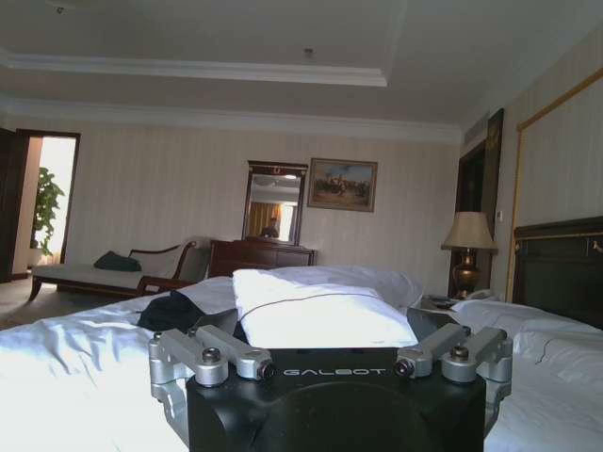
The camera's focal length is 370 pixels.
The spot at (500, 229) vs the spot at (219, 127): is the first one nearer the camera?
Options: Yes | No
Yes
Find the depth of the spot at (164, 250).
Options: 4.46 metres | 6.52 metres | 9.53 metres
4.46 metres
what depth is the spot at (511, 122) at
Options: 6.76 metres | 4.40 metres | 2.87 metres | 10.39 metres
2.87 metres
How far away from the viewer does the spot at (587, 282) sit?
Options: 7.59 metres | 3.64 metres | 1.75 metres
1.75 metres
Checking: how far is the spot at (556, 369) from my camera right now?
Options: 1.16 metres | 0.45 metres | 0.72 metres
1.16 metres
What is the direct line distance between the spot at (219, 127) and the spot at (500, 229)?
Options: 1.57 metres | 3.23 metres
3.23 metres
What is the distance between the camera and the spot at (529, 129)?
Options: 2.58 metres | 1.71 metres | 0.75 metres | 1.13 metres
2.58 metres
